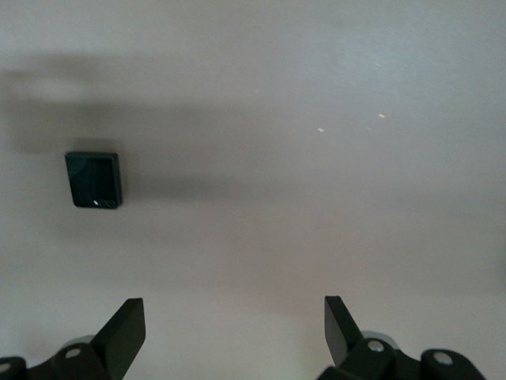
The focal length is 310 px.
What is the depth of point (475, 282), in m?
0.47
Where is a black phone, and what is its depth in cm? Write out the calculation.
Pixel: (93, 172)
Edges: (69, 180), (119, 180)
Span in the image = 119 - 69 = 50 px
Real span ≈ 7.3 cm
Distance from the camera = focal length * real span / span in the image = 310 * 7.3 / 50 = 45.3 cm
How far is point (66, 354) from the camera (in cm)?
10.2
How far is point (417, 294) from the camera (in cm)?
48.4
